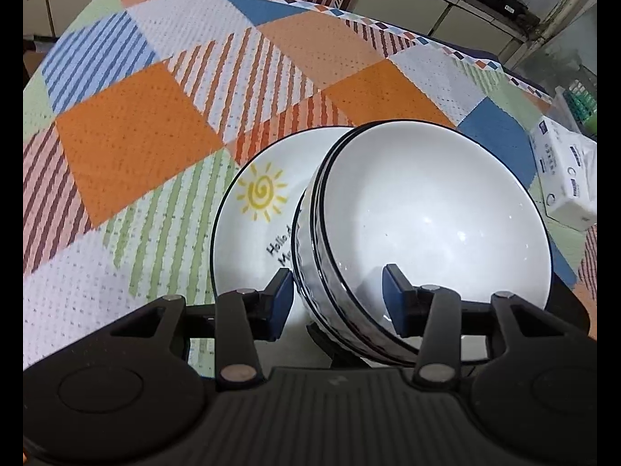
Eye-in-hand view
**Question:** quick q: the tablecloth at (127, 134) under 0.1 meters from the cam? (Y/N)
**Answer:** N

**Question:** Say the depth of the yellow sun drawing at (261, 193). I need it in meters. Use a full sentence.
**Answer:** From the lens, the yellow sun drawing at (261, 193) is about 0.221 meters away.

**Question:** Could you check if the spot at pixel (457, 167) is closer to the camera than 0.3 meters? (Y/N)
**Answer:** Y

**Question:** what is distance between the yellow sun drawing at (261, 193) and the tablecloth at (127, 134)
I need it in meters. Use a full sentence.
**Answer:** The segment joining the yellow sun drawing at (261, 193) and the tablecloth at (127, 134) has a length of 0.139 meters.

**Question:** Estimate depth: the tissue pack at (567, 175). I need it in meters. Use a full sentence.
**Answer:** The tissue pack at (567, 175) lies at roughly 0.322 meters from the camera.

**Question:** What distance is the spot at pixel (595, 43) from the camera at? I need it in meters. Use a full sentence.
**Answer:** The spot at pixel (595, 43) is at a depth of 0.643 meters.

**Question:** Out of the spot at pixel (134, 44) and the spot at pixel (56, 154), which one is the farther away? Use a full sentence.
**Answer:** Comparing how far the spot at pixel (134, 44) and the spot at pixel (56, 154) are from the camera, the farther is the spot at pixel (134, 44).

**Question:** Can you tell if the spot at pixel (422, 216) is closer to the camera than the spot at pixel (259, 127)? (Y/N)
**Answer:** Y

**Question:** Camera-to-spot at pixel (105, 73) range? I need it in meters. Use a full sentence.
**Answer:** The spot at pixel (105, 73) has a depth from the camera of 0.265 meters.

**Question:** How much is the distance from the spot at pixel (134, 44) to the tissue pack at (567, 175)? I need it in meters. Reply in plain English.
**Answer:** Straight-line distance, the spot at pixel (134, 44) to the tissue pack at (567, 175): 0.527 meters.

